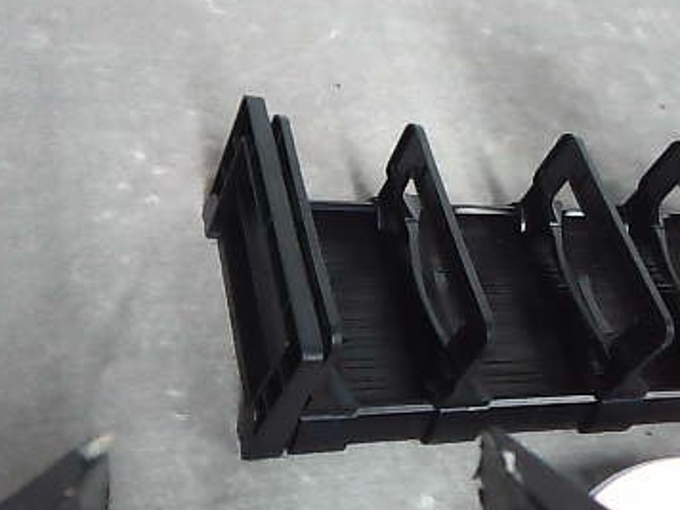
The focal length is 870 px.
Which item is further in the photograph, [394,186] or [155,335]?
[394,186]

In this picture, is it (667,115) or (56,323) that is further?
(667,115)

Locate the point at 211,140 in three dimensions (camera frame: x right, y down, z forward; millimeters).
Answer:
(-64, -57, 427)

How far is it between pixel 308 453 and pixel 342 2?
29.6 centimetres

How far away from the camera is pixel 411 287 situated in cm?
38.5

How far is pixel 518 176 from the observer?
0.49 meters

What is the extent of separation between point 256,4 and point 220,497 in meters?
0.29

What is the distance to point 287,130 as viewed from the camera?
13.25 inches

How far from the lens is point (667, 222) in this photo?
474mm

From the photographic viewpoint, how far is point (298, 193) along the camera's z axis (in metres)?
0.32

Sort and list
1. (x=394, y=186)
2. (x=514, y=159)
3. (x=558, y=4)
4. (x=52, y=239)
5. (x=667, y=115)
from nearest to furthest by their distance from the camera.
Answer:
(x=52, y=239) → (x=394, y=186) → (x=514, y=159) → (x=667, y=115) → (x=558, y=4)

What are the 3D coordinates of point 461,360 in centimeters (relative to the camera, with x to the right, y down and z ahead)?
(4.6, 4.0, 33.1)

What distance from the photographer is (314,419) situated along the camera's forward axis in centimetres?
32.8

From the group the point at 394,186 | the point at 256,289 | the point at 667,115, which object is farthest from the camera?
the point at 667,115

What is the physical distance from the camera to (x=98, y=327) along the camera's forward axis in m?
0.35

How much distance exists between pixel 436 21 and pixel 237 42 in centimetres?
13.9

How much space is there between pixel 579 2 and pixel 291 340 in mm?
426

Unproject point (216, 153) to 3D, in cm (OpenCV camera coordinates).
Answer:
(-6.0, -5.0, 42.2)

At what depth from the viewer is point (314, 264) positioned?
11.79 inches

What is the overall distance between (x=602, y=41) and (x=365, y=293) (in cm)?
30.6

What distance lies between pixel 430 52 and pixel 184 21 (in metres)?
0.15

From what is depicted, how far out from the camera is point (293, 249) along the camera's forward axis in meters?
0.30

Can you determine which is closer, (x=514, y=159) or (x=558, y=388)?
(x=558, y=388)
